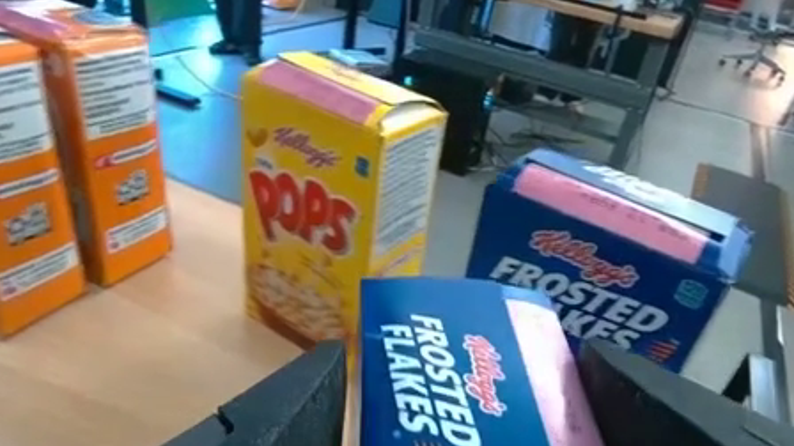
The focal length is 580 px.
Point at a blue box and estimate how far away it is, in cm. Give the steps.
Location: (591, 236)
Edges: (480, 216), (717, 307)
Size in pixels = sqrt((717 - 480)**2 + (307 - 216)**2) = 254 px
Real size ~ 7.1 cm
Distance = focal length * real size / size in pixels = 580 * 7.1 / 254 = 16.2 cm
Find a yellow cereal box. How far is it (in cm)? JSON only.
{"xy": [342, 131], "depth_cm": 20.5}
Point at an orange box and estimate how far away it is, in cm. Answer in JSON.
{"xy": [91, 43], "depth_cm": 23.3}
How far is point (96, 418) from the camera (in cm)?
22.4
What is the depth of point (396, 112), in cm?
20.4
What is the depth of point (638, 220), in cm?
15.9
